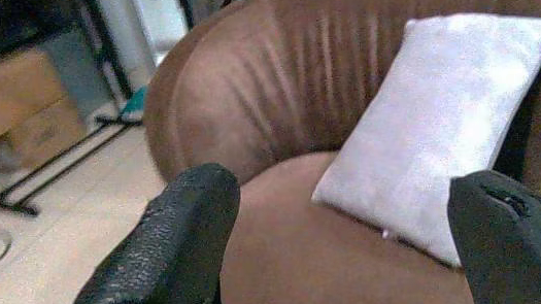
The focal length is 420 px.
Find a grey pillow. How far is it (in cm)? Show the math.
Position in the image: (465, 69)
Edge pixels: (387, 229), (481, 15)
Apparent span = √((481 − 387)² + (229 − 15)²) = 234 px
Actual span ≈ 38.5 cm
Distance = focal length × actual span / apparent span = 420 × 38.5 / 234 = 69.1 cm
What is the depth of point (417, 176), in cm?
60.5
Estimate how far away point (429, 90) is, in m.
0.653
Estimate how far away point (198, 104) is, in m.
0.803
